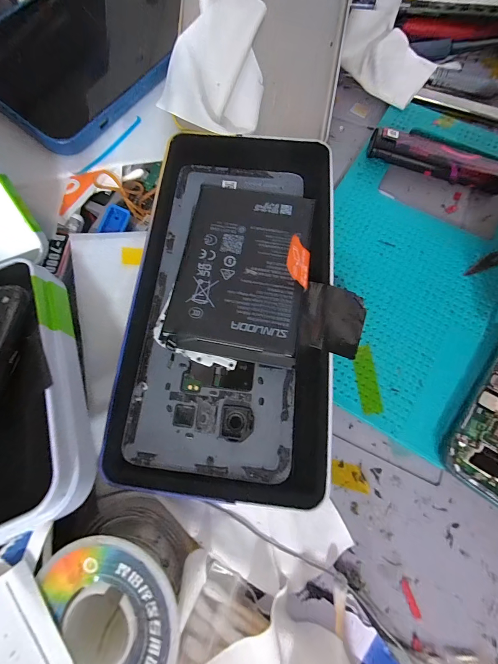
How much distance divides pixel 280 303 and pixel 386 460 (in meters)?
0.09

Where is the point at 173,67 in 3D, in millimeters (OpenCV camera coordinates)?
(-45, -157, 153)

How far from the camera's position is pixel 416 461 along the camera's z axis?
15.0 cm

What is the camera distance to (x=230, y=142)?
0.532ft

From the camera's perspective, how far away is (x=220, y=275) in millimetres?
143

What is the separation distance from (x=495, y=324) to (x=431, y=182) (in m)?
0.09

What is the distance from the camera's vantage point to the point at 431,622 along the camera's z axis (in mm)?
138

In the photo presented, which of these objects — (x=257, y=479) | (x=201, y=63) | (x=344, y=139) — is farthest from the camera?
(x=344, y=139)

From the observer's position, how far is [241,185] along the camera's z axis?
0.16 m

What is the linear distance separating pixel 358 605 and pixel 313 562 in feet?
0.07

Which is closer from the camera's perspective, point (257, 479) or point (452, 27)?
point (257, 479)

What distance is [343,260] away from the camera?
0.539 feet

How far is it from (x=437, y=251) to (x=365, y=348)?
7.1 centimetres

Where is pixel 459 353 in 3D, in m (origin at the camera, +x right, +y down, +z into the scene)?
(0.103, 0.008, 0.155)

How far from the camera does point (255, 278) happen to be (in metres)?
0.14

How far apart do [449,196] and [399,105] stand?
0.07m

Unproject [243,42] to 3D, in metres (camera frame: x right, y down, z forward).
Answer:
(-0.004, -0.178, 0.160)

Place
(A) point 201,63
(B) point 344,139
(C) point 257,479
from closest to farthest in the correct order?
(C) point 257,479, (A) point 201,63, (B) point 344,139

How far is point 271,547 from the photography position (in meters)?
0.14

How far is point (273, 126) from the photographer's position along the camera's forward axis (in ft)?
0.57

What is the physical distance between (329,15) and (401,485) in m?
0.28

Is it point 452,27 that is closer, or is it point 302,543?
point 302,543
